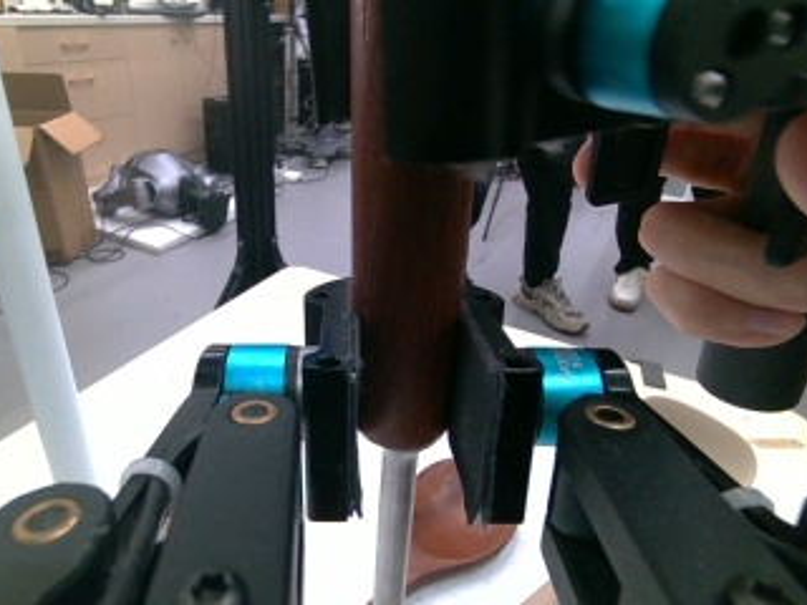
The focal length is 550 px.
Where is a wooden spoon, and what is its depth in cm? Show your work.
Location: (455, 545)
Opposite edges: (424, 473), (464, 568)
Apparent size = √((464 − 424)² + (568 − 473)²) = 103 px
Actual size ≈ 6.9 cm
Depth = focal length × actual size ÷ apparent size = 550 × 6.9 ÷ 103 = 36.8 cm
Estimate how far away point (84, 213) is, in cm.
214.4
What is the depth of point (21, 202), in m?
0.20
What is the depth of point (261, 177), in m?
1.39
